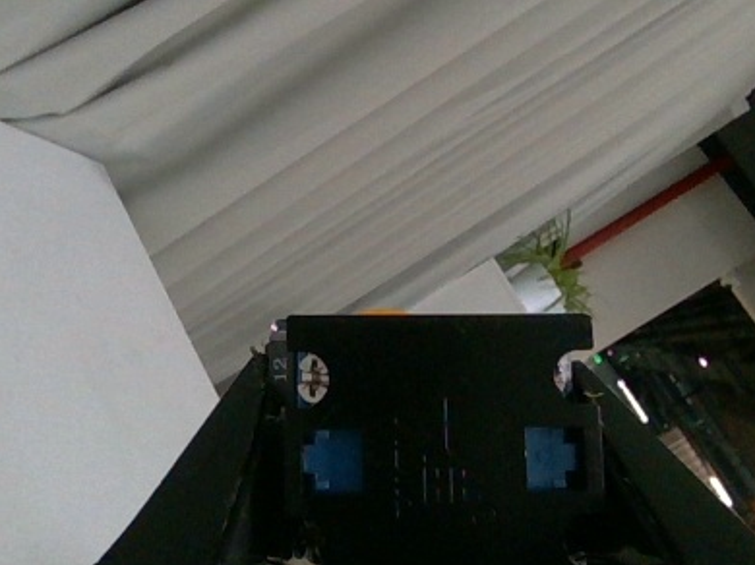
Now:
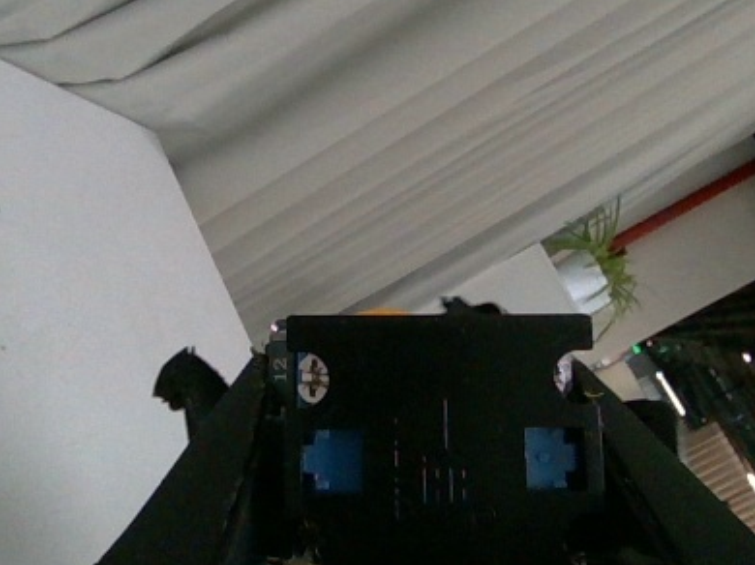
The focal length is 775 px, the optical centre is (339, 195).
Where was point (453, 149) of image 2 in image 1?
[402, 170]
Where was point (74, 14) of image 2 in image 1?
[15, 51]
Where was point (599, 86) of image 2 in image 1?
[541, 103]
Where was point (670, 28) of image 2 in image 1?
[605, 46]
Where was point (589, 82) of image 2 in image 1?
[531, 100]
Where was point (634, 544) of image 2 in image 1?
on the gripper
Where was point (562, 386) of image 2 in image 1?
on the gripper
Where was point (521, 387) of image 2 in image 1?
on the gripper
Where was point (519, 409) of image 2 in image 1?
on the gripper
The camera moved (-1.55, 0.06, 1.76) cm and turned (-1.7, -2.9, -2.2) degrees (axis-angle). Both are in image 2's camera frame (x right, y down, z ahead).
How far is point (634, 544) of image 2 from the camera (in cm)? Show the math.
Same point in image 1: it moves with the camera, so can't triangulate
Estimated depth ≈ 7.4 cm
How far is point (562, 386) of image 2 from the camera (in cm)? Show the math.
Same point in image 1: it moves with the camera, so can't triangulate
Estimated depth ≈ 8.2 cm
